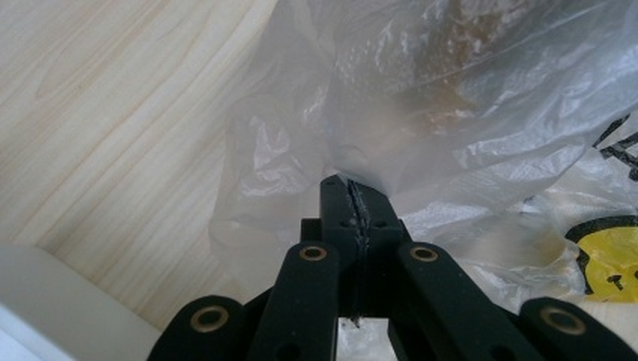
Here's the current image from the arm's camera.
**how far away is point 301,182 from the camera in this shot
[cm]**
Looks like 17.0 centimeters.

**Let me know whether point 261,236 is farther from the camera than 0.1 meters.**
Yep

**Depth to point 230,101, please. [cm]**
The camera is 19.9 centimeters from point 230,101.

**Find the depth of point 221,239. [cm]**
Depth: 17.7 centimeters.

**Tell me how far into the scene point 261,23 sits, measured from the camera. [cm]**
It's roughly 21.4 centimeters from the lens.

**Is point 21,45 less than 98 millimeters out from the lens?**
Nope

